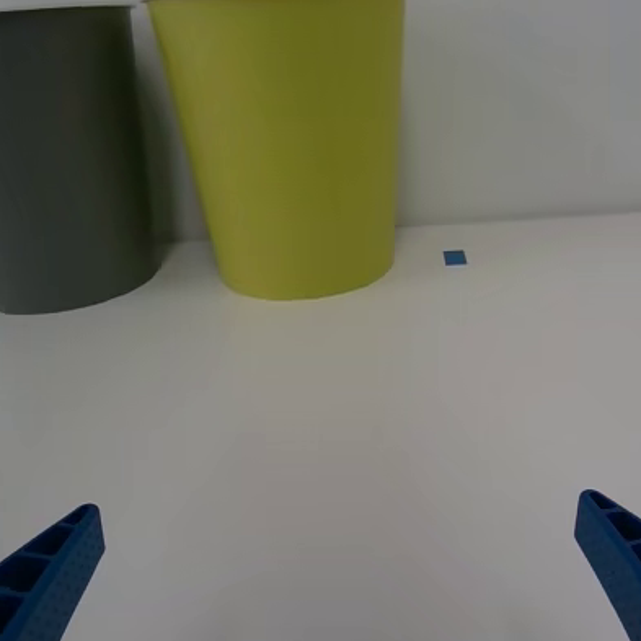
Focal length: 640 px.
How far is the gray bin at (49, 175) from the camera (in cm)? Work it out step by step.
Real span ≈ 22.8 cm
Opposite edges: (28, 10), (61, 309)
Span in pixels = √((61 - 28)² + (309 - 10)²) = 301 px
Depth = focal length × real span / span in pixels = 640 × 22.8 / 301 = 48.5 cm
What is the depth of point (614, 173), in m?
0.648
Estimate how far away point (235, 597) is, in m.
0.258
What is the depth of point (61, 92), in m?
0.470
